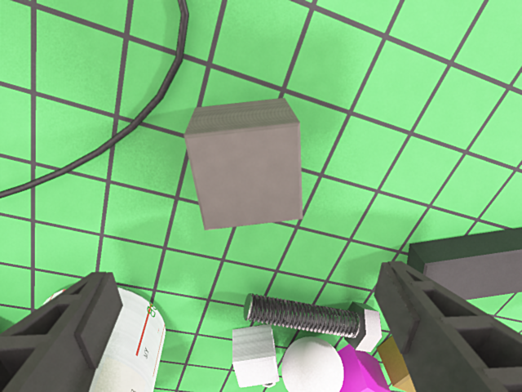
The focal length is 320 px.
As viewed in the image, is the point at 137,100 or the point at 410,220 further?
the point at 410,220

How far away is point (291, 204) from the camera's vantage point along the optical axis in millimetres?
123

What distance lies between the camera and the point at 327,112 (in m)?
0.147

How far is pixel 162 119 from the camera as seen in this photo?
0.143 metres

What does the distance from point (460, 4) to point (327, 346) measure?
0.635 ft

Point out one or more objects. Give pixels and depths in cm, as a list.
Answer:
- block (245, 162): 11.3 cm
- ball (311, 367): 19.3 cm
- cube (254, 355): 19.4 cm
- bolt (318, 319): 19.0 cm

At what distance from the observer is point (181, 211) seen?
0.166m

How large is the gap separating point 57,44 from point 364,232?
0.556 feet

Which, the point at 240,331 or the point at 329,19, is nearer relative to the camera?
the point at 329,19

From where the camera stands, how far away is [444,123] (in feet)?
0.504

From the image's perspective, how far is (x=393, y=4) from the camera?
0.127 meters

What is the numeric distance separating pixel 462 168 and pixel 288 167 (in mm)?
108

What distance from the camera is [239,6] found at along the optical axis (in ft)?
0.406

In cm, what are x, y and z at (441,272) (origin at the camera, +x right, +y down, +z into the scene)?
(9.9, 4.2, 17.5)

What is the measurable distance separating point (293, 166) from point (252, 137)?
1.8 centimetres

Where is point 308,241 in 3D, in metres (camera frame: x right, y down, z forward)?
(0.027, 0.026, 0.182)

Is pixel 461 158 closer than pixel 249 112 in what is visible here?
No

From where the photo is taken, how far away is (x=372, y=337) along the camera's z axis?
0.189 m
